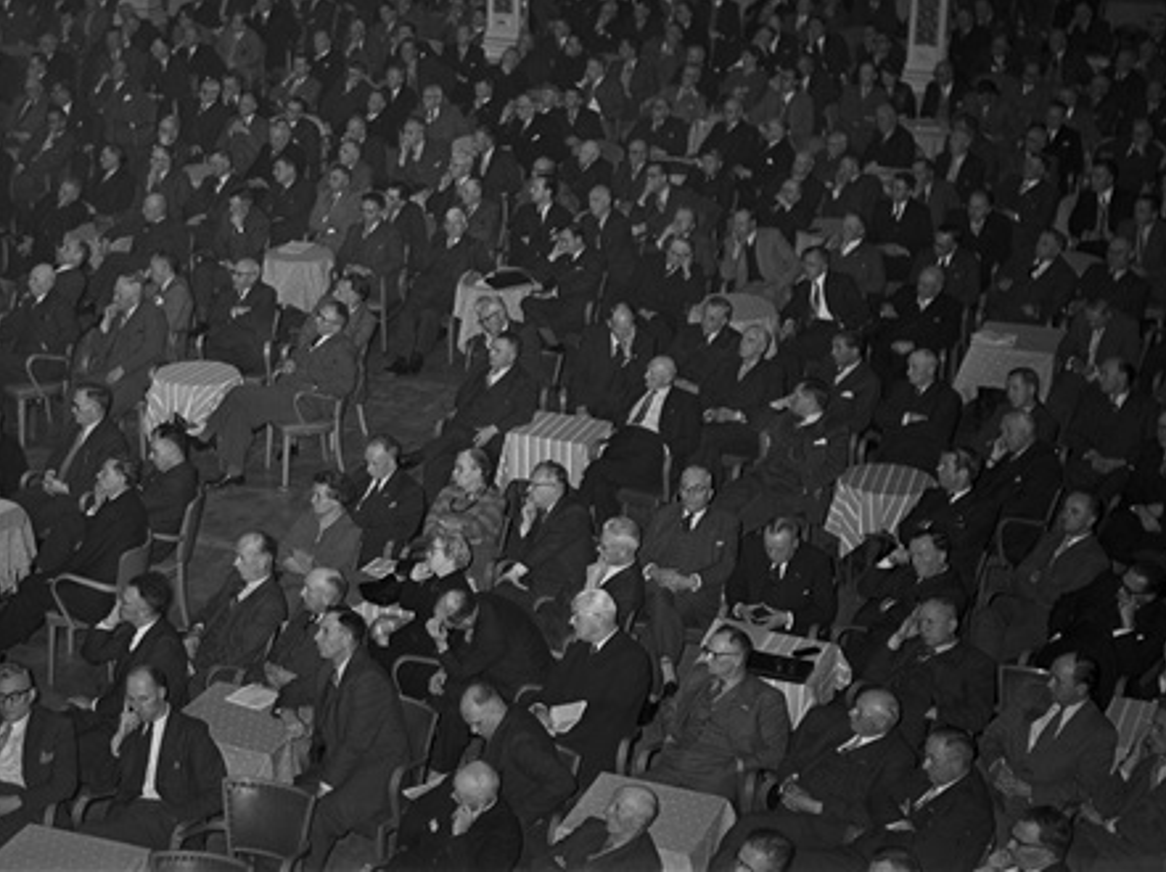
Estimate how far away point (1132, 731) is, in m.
9.215
